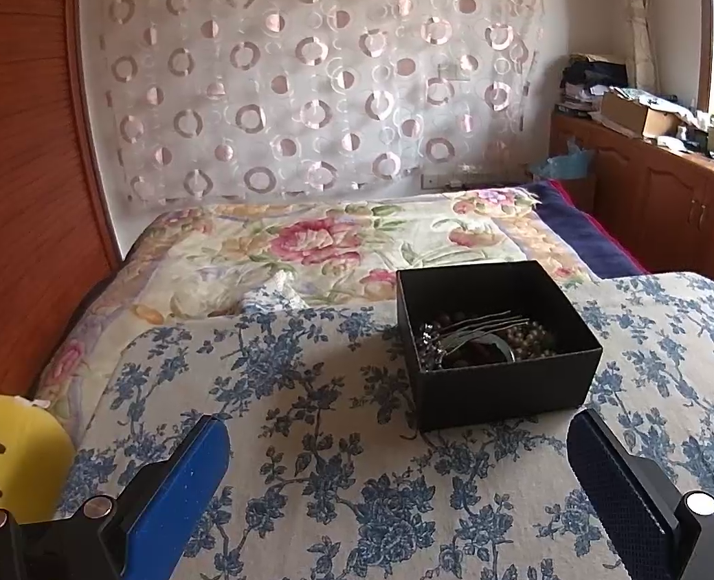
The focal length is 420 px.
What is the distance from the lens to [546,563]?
0.594ft

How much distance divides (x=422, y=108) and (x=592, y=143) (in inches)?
34.31

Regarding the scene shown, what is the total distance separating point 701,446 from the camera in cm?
21.7

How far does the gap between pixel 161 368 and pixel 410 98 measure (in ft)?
6.438

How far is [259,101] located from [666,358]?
6.623 feet

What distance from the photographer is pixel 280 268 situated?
109.5 cm

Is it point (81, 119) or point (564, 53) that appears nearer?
point (81, 119)

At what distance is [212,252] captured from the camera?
1200 millimetres

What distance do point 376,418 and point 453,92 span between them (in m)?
2.038

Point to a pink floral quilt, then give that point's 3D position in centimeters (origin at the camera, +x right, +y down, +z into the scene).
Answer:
(346, 243), at (-3.2, -13.2, 120.4)

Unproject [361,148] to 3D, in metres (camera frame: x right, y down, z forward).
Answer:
(0.015, -0.722, 2.074)

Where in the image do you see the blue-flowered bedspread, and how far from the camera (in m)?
[373,518], 0.224 m

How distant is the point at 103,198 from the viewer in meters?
1.166

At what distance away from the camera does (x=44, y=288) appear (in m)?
0.836

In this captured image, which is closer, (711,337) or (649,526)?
(649,526)

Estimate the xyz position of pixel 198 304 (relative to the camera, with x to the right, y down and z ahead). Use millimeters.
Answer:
(-373, 33, 947)

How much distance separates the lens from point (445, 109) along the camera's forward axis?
1.994 metres

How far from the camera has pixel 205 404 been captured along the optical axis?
1.031 ft

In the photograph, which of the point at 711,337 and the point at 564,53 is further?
the point at 564,53

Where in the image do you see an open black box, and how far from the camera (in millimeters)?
(500,381), 252 millimeters
